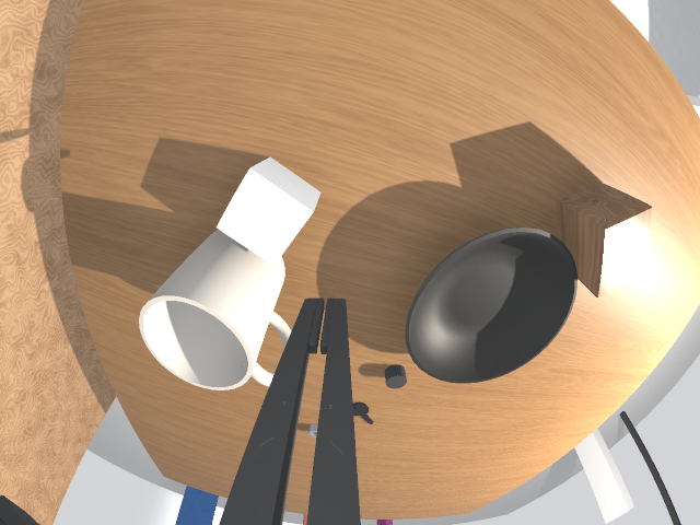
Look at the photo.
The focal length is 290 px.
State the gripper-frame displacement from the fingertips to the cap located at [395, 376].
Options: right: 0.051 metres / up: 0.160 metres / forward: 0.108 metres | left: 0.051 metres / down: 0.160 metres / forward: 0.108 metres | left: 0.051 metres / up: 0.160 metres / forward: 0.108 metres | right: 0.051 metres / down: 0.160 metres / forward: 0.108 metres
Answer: right: 0.051 metres / down: 0.160 metres / forward: 0.108 metres
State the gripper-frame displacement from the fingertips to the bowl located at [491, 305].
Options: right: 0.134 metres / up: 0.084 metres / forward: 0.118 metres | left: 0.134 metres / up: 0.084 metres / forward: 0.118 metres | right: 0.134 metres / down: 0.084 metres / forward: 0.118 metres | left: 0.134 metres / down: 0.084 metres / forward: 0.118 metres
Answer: right: 0.134 metres / down: 0.084 metres / forward: 0.118 metres
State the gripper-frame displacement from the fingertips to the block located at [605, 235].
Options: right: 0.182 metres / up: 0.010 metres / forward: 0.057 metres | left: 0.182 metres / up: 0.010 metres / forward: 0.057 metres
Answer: right: 0.182 metres / up: 0.010 metres / forward: 0.057 metres
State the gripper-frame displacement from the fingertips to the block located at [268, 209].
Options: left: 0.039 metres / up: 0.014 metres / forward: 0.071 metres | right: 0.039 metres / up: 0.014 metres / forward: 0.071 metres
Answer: left: 0.039 metres / up: 0.014 metres / forward: 0.071 metres
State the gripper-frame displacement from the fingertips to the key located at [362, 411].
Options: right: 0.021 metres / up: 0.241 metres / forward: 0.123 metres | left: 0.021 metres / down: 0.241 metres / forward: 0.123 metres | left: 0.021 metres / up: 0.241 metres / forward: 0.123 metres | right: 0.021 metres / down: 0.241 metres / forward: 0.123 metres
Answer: right: 0.021 metres / down: 0.241 metres / forward: 0.123 metres
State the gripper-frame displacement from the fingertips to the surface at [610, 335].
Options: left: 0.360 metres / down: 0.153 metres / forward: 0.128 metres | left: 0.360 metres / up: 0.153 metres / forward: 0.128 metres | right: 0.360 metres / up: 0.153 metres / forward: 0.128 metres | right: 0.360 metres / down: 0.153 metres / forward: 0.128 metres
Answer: right: 0.360 metres / down: 0.153 metres / forward: 0.128 metres
